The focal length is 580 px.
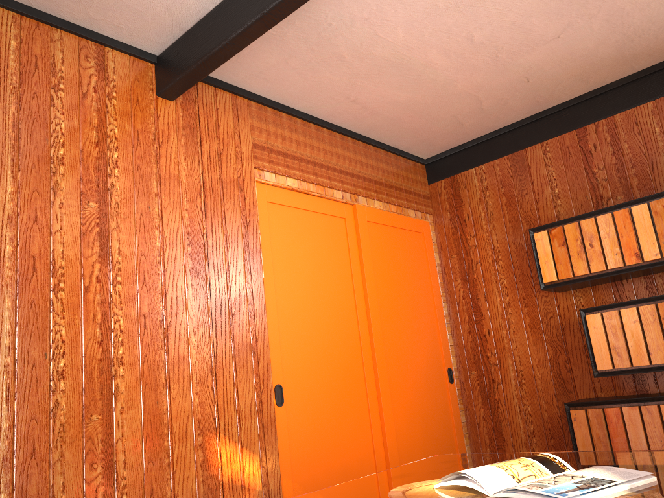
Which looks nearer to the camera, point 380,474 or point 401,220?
point 380,474

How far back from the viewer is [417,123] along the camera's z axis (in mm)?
3858

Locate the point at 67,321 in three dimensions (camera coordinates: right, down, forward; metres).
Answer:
(-1.00, 0.28, 2.18)

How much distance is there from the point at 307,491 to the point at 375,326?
1081 millimetres

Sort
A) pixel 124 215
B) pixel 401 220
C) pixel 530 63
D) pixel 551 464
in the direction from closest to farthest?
pixel 551 464 < pixel 124 215 < pixel 530 63 < pixel 401 220

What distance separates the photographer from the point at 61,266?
222cm

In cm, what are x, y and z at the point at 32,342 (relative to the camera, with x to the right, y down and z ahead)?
(-108, 34, 207)

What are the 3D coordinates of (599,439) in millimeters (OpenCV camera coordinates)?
(1473, 1048, 3166)

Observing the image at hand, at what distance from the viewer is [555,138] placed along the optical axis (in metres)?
3.84

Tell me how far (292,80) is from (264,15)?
89cm

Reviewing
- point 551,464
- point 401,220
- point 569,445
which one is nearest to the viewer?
point 551,464

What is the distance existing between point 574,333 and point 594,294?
0.90 feet

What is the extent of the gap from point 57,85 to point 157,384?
1.31 metres

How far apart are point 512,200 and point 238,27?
239 cm

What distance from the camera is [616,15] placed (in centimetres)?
291

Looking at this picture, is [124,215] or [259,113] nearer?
[124,215]

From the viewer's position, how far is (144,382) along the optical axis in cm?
235

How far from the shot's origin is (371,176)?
3.93 metres

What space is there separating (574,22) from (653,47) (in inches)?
26.3

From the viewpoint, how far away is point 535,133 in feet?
12.9

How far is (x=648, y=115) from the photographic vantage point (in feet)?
11.4

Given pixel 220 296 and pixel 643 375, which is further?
pixel 643 375

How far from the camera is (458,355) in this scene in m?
4.16
